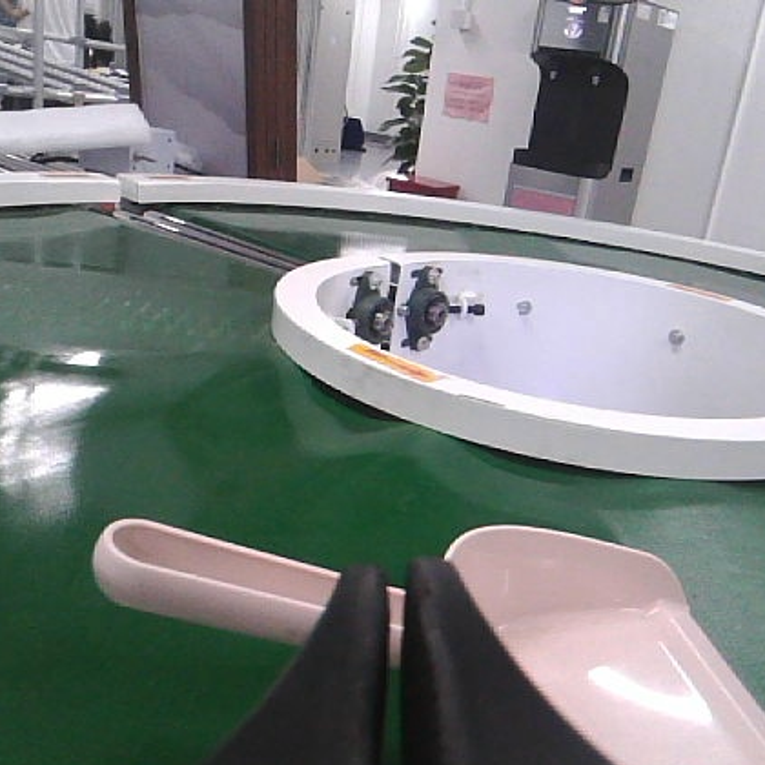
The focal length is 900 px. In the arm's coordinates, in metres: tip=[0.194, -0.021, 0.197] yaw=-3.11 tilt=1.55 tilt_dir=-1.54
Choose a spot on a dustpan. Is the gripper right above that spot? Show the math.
Dustpan: at (622, 638)
Going straight down, the gripper lands: below the picture
Gap right in the picture ~ 0.135 m
Gap up in the picture ~ 0.258 m
Picture right, in the arm's axes = (cos(yaw), sin(yaw)) = (cos(-3.11), sin(-3.11)) = (-1.000, -0.032)
Picture up, in the arm's axes = (-sin(yaw), cos(yaw)) = (0.032, -1.000)
Move = gap right * picture right + gap up * picture up = 0.135 * (-1.000, -0.032) + 0.258 * (0.032, -1.000) = (-0.127, -0.262) m
Target = tip + move = (0.194, -0.021) + (-0.127, -0.262) = (0.067, -0.283) m
Length of the move = sqrt((-0.127)**2 + (-0.262)**2) = 0.291 m
Lined up (within 0.02 m)? 0.291 >= 0.02, so no
